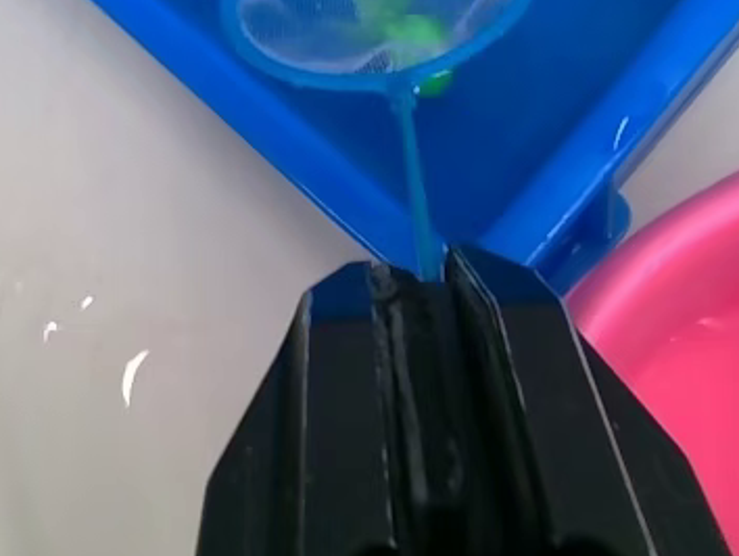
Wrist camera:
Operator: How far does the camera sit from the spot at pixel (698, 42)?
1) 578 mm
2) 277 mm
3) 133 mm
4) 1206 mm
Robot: 3) 133 mm
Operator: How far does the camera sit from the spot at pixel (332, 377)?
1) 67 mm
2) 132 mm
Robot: 1) 67 mm
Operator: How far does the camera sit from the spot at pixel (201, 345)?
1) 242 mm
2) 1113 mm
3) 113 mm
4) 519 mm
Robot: 1) 242 mm
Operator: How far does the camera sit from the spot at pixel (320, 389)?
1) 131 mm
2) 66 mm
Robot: 2) 66 mm
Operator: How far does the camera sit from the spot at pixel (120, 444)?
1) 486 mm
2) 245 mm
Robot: 2) 245 mm
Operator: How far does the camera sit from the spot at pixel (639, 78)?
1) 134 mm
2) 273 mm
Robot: 1) 134 mm
